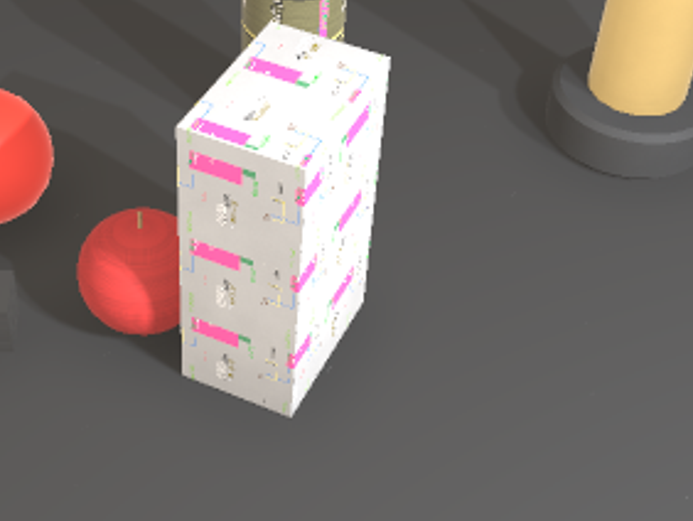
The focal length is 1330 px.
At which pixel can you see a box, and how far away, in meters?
(276, 212), 0.582 meters

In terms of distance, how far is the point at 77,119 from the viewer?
2.735 ft

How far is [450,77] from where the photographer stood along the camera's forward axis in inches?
35.14

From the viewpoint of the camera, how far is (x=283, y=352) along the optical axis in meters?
0.640

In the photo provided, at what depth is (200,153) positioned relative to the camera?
578 millimetres

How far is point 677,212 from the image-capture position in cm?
80.7

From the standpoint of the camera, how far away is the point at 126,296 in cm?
66.3

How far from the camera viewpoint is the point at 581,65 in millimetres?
851

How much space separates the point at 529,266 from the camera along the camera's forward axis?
0.764 m
